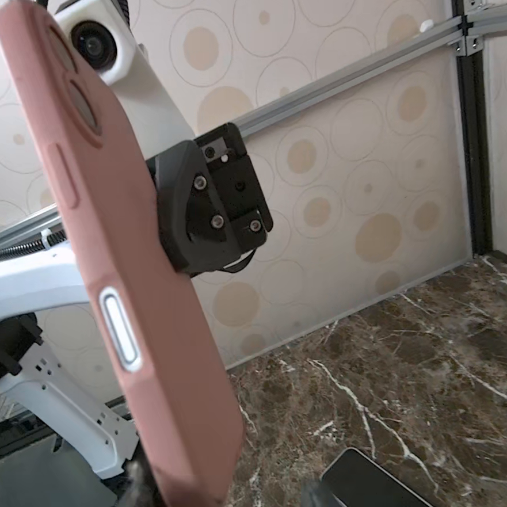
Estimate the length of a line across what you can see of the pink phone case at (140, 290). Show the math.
Actual size ≈ 14.0 cm
Edge pixels: (33, 2), (220, 506)
Size in the image = √((220 - 33)² + (506 - 2)²) = 538 px
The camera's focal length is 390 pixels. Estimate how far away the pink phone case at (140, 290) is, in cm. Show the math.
Distance = focal length · actual size / size in the image = 390 · 14.0 / 538 = 10.1 cm
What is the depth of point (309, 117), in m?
0.706
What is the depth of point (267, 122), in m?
0.679
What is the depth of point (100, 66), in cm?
18.7
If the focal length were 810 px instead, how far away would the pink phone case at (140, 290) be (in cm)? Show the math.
Distance = focal length · actual size / size in the image = 810 · 14.0 / 538 = 21.1 cm
